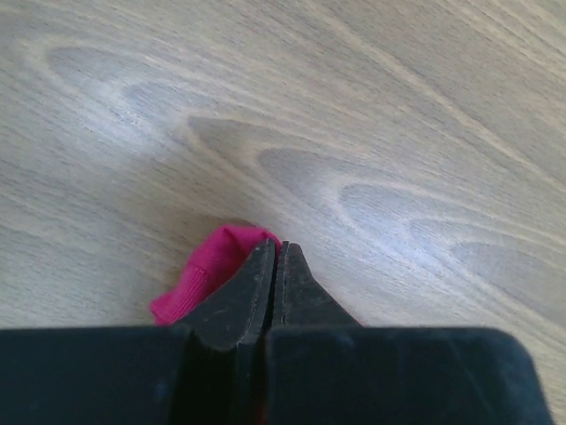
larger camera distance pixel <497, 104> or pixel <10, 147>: pixel <497, 104>
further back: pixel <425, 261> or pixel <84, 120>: pixel <425, 261>
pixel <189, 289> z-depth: 14.6 centimetres
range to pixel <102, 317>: 15.2 centimetres
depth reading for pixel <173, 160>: 15.1 centimetres
